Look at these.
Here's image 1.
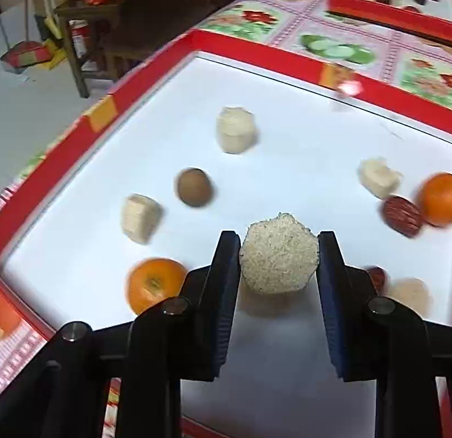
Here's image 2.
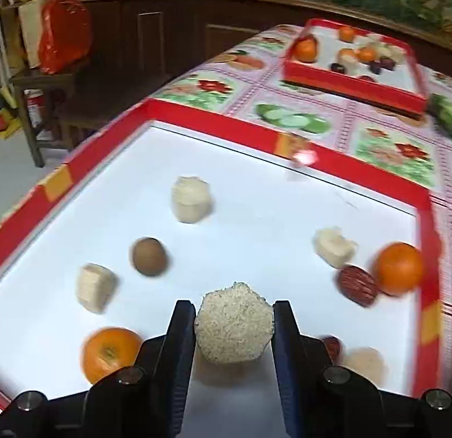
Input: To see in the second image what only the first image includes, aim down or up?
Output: down
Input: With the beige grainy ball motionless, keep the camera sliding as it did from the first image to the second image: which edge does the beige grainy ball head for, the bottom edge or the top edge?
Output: the bottom edge
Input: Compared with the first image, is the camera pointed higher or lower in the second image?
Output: higher
